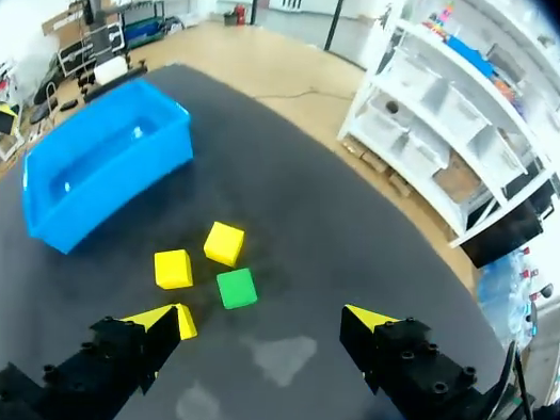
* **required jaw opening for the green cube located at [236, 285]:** 2.8 cm
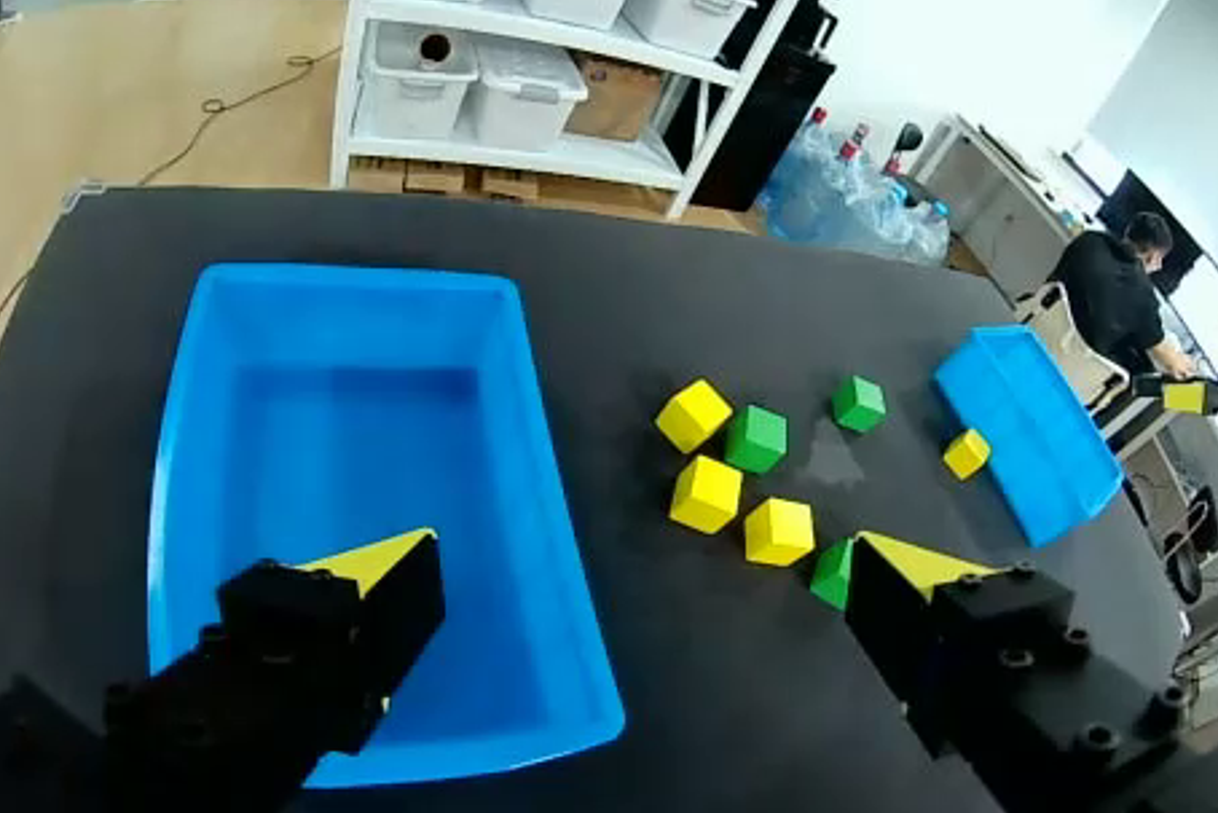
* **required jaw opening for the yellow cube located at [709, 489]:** 3.7 cm
